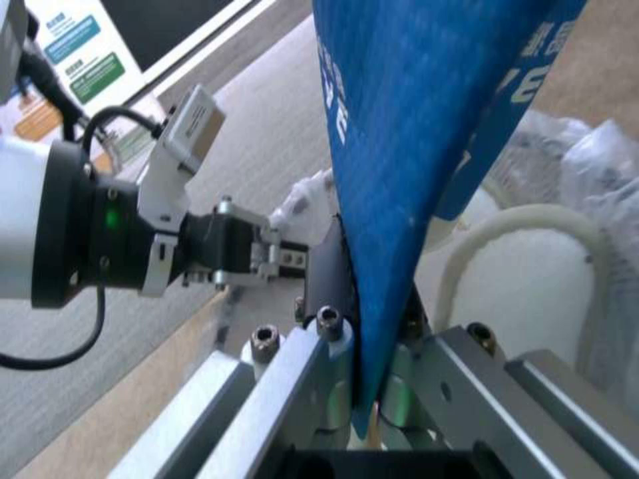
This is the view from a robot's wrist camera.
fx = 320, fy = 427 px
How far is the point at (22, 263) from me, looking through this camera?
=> approximately 15 cm
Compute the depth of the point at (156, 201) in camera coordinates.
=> approximately 19 cm
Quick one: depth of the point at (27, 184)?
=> approximately 15 cm
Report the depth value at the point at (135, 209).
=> approximately 18 cm
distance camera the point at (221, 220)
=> approximately 20 cm
